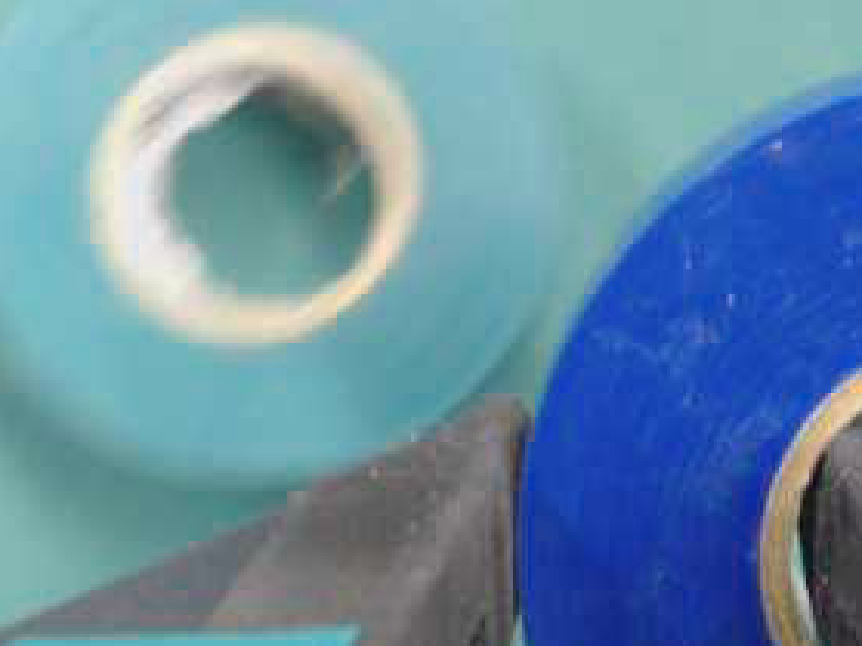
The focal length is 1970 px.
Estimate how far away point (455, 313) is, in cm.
23.4
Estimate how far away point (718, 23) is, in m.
0.254
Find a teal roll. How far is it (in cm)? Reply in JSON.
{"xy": [196, 378], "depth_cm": 23.4}
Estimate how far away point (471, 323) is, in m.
0.234
